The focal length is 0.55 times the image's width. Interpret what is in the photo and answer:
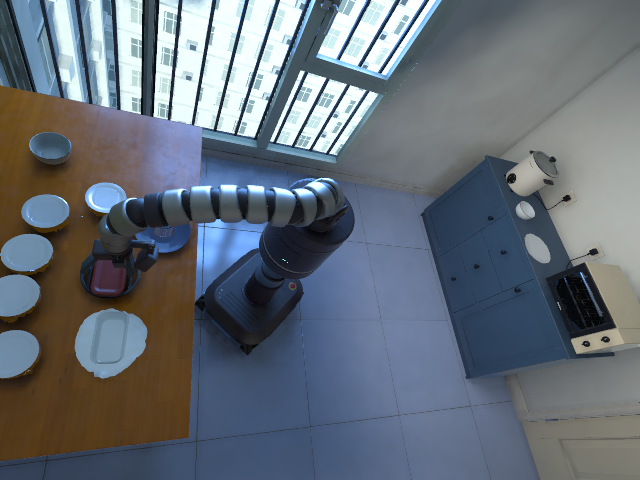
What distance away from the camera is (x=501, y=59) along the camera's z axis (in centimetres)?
213.0

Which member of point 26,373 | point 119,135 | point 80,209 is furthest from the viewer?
point 119,135

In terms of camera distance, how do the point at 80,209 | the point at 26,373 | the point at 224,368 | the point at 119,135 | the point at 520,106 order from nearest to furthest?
the point at 26,373 → the point at 80,209 → the point at 119,135 → the point at 224,368 → the point at 520,106

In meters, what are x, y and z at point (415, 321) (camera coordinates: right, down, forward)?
(0.697, 0.595, 2.648)

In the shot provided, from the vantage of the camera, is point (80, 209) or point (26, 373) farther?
point (80, 209)

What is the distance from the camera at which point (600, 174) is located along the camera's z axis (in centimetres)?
228.2

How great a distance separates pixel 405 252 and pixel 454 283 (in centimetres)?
43.9

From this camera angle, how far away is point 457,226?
278.3 cm

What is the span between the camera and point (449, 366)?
2586 millimetres

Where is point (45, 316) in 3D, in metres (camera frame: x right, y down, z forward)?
(-0.852, 0.237, 1.126)

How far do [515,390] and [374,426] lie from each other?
3.971 ft

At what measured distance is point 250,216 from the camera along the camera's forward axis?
956mm

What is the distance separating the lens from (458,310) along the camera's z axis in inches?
105.80

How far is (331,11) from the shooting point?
5.770 ft

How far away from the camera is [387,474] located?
2.066 meters

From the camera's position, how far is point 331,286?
8.177ft

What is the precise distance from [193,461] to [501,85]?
275.1 centimetres

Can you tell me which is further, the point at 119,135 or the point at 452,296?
the point at 452,296

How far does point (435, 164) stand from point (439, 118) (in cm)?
52.9

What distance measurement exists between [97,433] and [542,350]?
2.198 m

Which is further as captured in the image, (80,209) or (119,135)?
(119,135)

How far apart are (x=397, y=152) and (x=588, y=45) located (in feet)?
4.149

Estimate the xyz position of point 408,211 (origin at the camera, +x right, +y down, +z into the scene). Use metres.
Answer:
(0.773, -0.249, 3.168)
